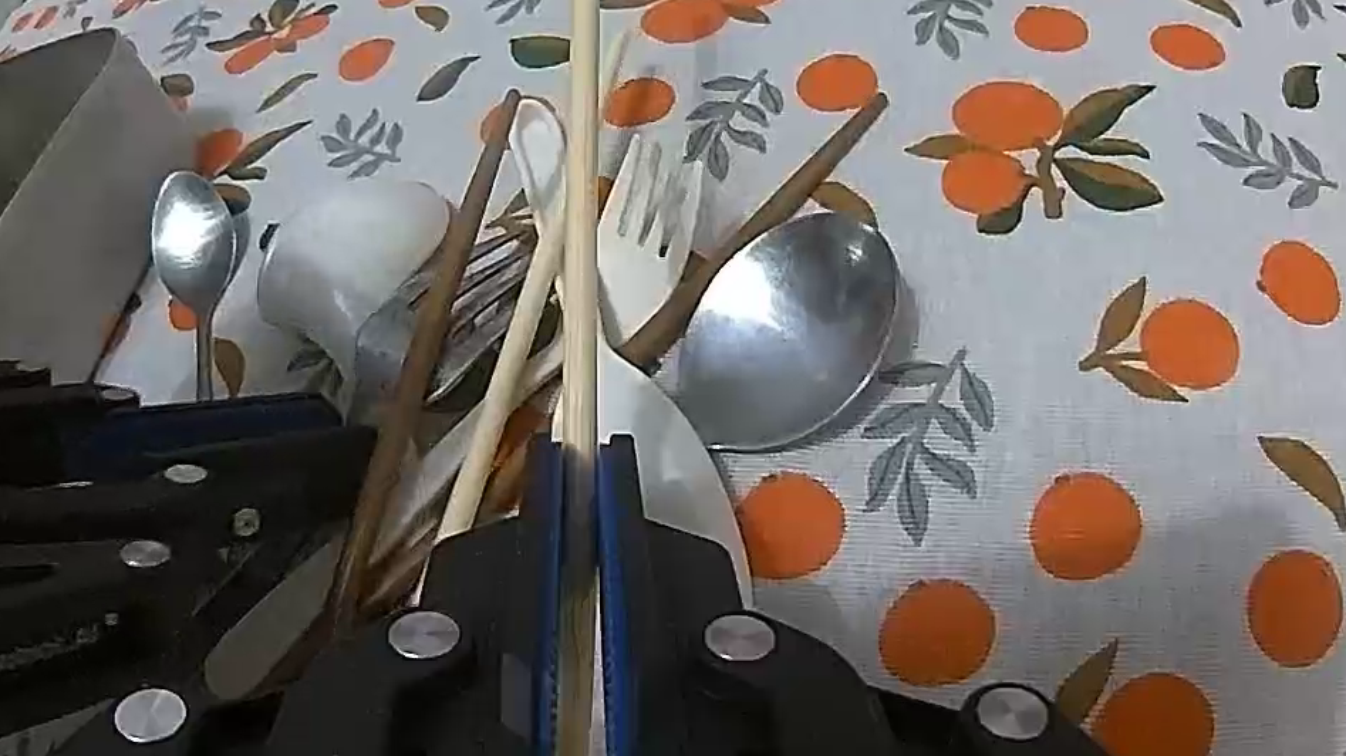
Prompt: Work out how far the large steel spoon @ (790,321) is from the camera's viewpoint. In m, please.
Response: about 0.148 m

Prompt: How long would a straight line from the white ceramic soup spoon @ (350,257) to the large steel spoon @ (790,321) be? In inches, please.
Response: about 4.0 in

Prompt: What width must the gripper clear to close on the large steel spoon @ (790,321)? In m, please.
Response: about 0.034 m

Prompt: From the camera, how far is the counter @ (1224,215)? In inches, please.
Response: about 6.0 in

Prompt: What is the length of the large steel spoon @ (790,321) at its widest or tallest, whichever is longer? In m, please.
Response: about 0.050 m

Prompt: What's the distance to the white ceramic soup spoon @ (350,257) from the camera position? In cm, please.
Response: about 19.5 cm

